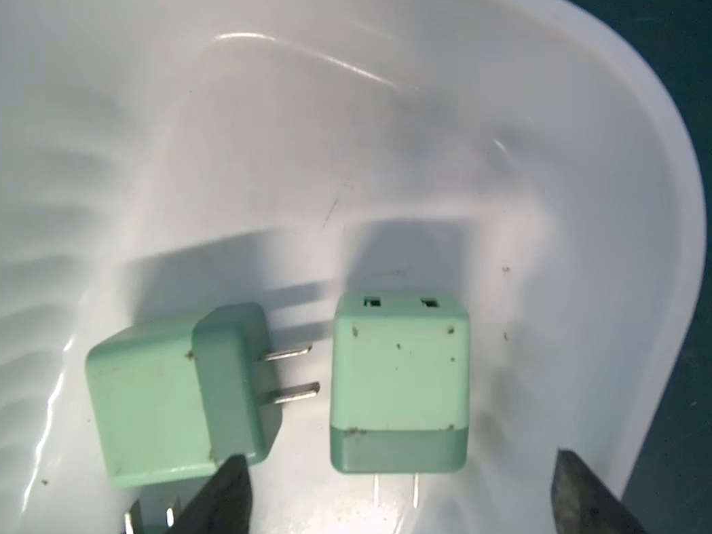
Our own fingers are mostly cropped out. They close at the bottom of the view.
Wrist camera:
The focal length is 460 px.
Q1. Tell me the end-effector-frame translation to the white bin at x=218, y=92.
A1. left by 6.4 cm, up by 5.9 cm, forward by 9.4 cm

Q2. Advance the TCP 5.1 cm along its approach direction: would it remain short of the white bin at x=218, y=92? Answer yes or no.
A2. yes

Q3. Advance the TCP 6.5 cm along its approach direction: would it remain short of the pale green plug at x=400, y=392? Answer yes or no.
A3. no

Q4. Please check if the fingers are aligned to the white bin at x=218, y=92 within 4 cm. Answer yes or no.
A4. no

